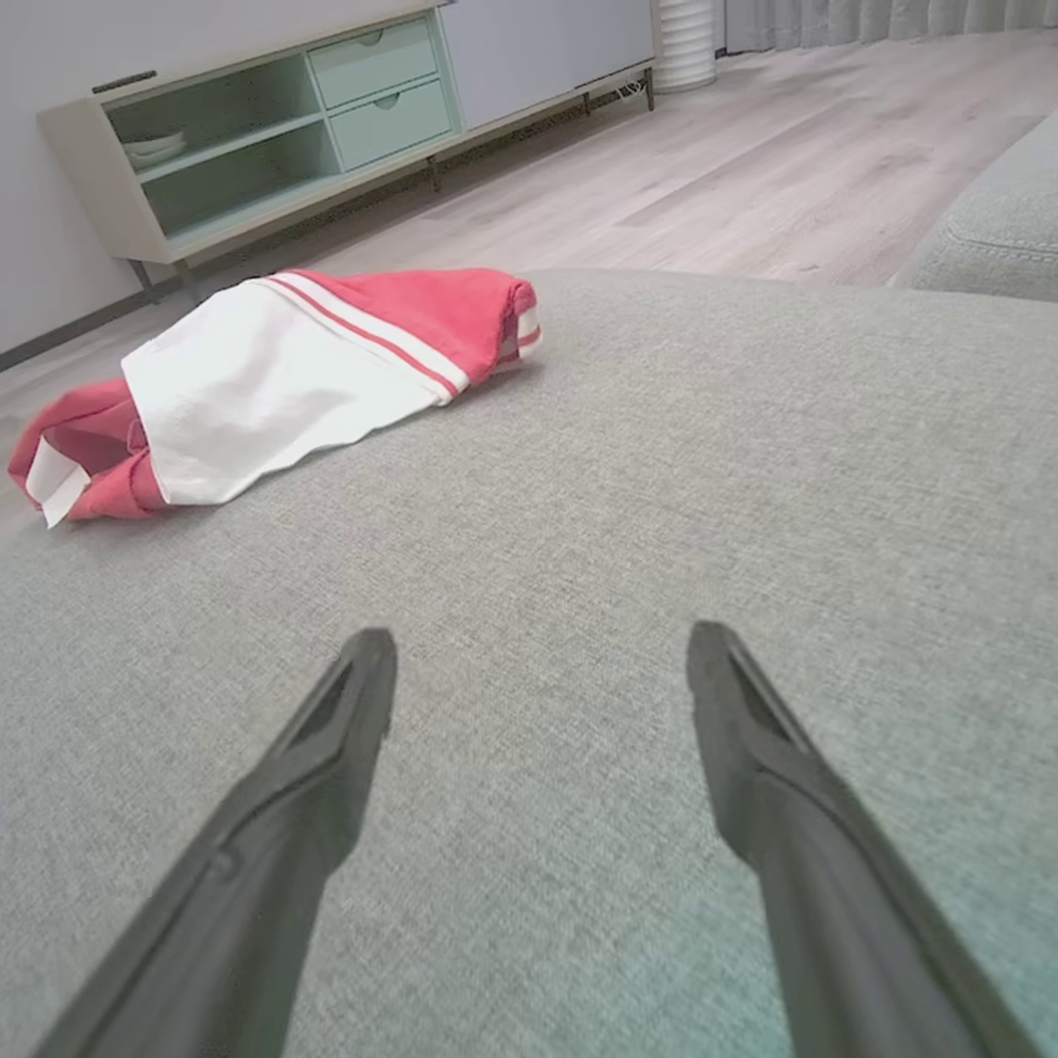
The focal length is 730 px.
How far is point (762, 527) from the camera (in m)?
0.194
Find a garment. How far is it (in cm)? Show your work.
Pixel: (310, 356)
Edge pixels: (22, 487), (500, 273)
Size in pixels = sqrt((500 - 22)^2 + (487 - 273)^2) = 524 px
True size ≈ 23.4 cm
Depth = focal length * true size / size in pixels = 730 * 23.4 / 524 = 32.6 cm
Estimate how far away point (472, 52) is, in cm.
212.4
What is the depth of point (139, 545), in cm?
28.1
